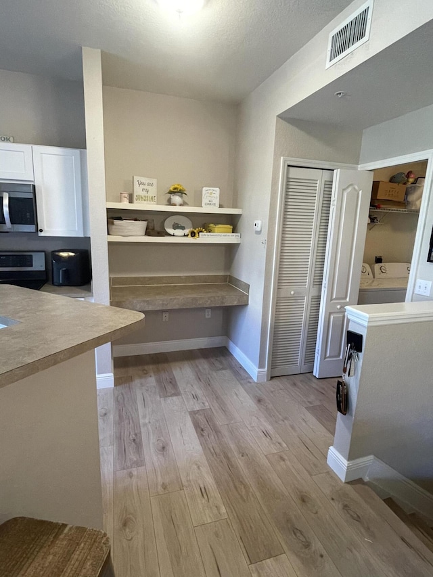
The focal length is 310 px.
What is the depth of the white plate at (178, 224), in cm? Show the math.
Endpoints: (163, 225), (192, 225)
Real size ≈ 29.8 cm
Size in pixels = 192 - 163 = 29 px
Distance from the camera = focal length * real size / size in pixels = 310 * 29.8 / 29 = 318.6 cm
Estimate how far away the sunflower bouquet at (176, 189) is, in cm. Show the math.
Endpoints: (166, 192), (186, 193)
Real size ≈ 19.1 cm
Size in pixels = sqrt((186 - 166)^2 + (193 - 192)^2) = 20 px
Distance from the camera = focal length * real size / size in pixels = 310 * 19.1 / 20 = 296.1 cm
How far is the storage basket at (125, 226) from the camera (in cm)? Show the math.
Endpoints: (107, 227), (146, 229)
Real size ≈ 34.4 cm
Size in pixels = sqrt((146 - 107)^2 + (229 - 227)^2) = 39 px
Distance from the camera = focal length * real size / size in pixels = 310 * 34.4 / 39 = 273.4 cm
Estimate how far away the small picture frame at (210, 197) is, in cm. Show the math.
Endpoints: (211, 187), (211, 208)
Real size ≈ 21.0 cm
Size in pixels = 208 - 187 = 21 px
Distance from the camera = focal length * real size / size in pixels = 310 * 21.0 / 21 = 310.0 cm
